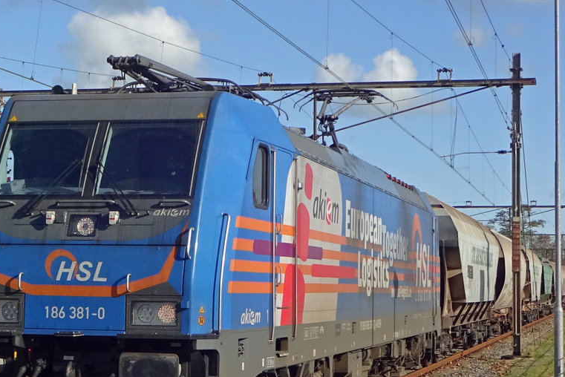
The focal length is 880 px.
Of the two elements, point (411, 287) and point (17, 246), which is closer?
point (17, 246)

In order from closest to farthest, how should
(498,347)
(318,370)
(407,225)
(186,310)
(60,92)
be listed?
(186,310)
(60,92)
(318,370)
(407,225)
(498,347)

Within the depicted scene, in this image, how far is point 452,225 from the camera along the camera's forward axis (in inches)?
913

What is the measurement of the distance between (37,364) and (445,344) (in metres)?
16.8

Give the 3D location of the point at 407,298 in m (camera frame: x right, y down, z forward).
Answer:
(2.45, 2.16, 17.17)

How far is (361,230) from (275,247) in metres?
3.98

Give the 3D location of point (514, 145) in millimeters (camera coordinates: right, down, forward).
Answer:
(6434, -1178, 24696)

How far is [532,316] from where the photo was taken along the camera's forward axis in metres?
46.1

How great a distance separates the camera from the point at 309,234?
10828mm

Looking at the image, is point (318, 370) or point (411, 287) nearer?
point (318, 370)

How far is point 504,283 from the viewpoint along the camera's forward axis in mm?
32911

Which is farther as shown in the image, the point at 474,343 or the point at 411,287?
the point at 474,343

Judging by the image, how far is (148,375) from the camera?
25.4ft

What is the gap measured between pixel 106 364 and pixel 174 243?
52.2 inches

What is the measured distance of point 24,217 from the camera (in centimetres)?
870

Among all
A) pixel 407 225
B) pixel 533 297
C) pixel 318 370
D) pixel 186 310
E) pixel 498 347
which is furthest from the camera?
pixel 533 297

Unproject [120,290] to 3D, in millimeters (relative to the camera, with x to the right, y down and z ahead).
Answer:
(-1532, 965, 8233)

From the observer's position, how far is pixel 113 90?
10.2 meters

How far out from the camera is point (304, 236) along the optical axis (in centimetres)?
1064

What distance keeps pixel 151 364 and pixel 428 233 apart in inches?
512

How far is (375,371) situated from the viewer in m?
16.8

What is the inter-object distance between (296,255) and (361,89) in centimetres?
999

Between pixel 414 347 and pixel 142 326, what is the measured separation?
1171cm
